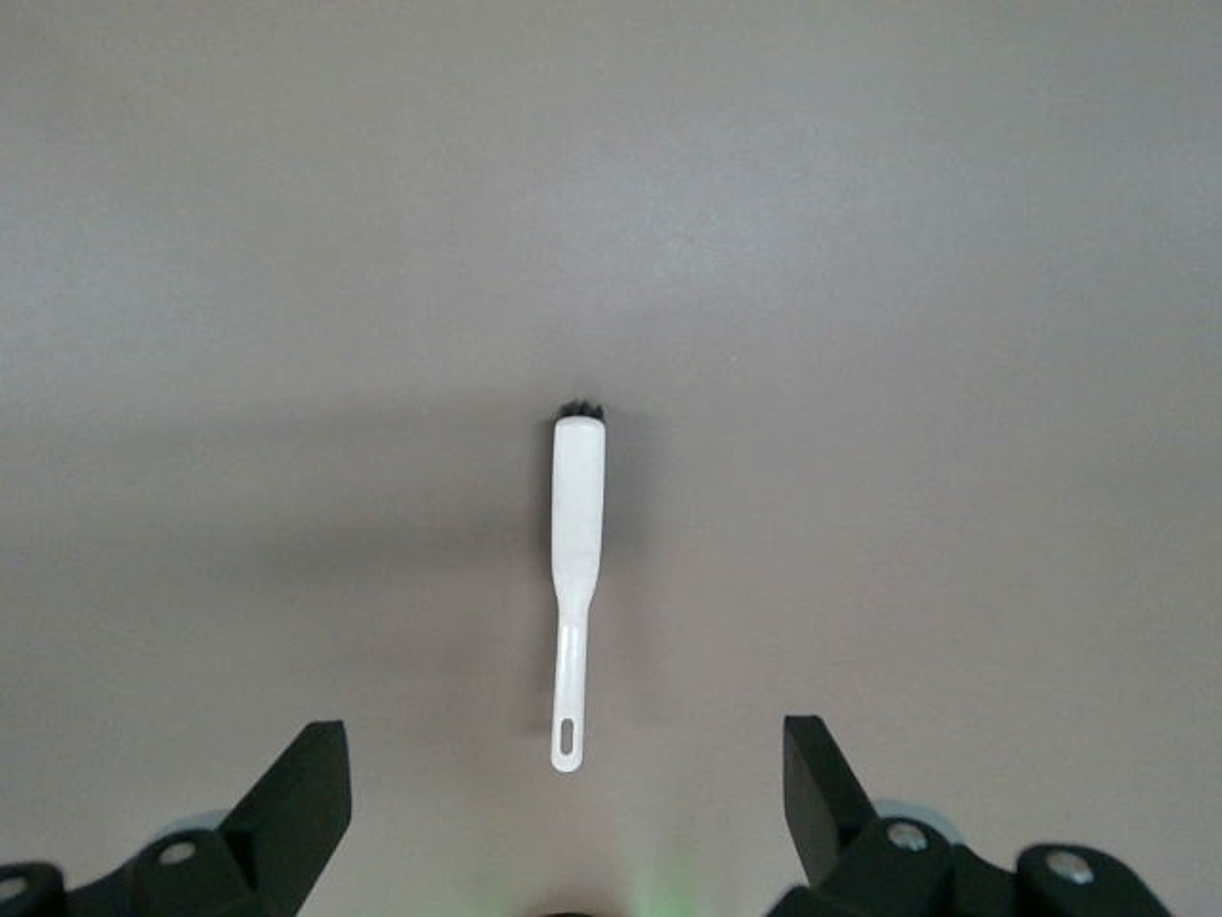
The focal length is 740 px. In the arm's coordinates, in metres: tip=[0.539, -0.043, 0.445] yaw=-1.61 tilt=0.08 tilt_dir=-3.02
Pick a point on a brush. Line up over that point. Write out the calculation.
Brush: pixel (579, 457)
Where the gripper would land: (588, 435)
Offset right in the picture ≈ -0.007 m
Offset up in the picture ≈ -0.016 m
Picture right, in the arm's axes = (cos(yaw), sin(yaw)) = (cos(-1.61), sin(-1.61)) = (-0.039, -0.999)
Picture up, in the arm's axes = (-sin(yaw), cos(yaw)) = (0.999, -0.039)
Move = offset right × picture right + offset up × picture up = -0.007 × (-0.039, -0.999) + (-0.016) × (0.999, -0.039) = (-0.016, 0.008) m
Target = tip + move = (0.539, -0.043) + (-0.016, 0.008) = (0.523, -0.035) m
Distance to move = √((-0.016)² + 0.008²) = 0.018 m
Already lined up (within 0.02 m)? 0.018 < 0.02, so yes
